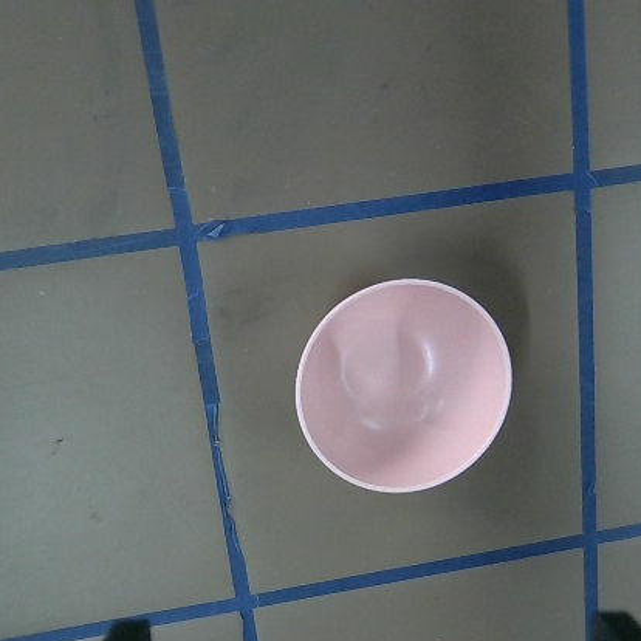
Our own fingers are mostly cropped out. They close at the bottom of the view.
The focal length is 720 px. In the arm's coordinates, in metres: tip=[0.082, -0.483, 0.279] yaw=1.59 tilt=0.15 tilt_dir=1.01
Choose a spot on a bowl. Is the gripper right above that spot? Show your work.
Bowl: at (404, 378)
Spot straight below the gripper: (278, 386)
Offset right in the image ≈ 0.077 m
Offset up in the image ≈ 0.003 m
Image right, in the arm's axes = (cos(yaw), sin(yaw)) = (cos(1.59), sin(1.59)) = (-0.019, 1.000)
Image up, in the arm's axes = (-sin(yaw), cos(yaw)) = (-1.000, -0.019)
Move = offset right × image right + offset up × image up = 0.077 × (-0.019, 1.000) + 0.003 × (-1.000, -0.019) = (-0.004, 0.077) m
Goal = tip + move = (0.082, -0.483) + (-0.004, 0.077) = (0.078, -0.406) m
Length of the move = √((-0.004)² + 0.077²) = 0.077 m
Lined up (within 0.02 m)? 0.077 ≥ 0.02, so no
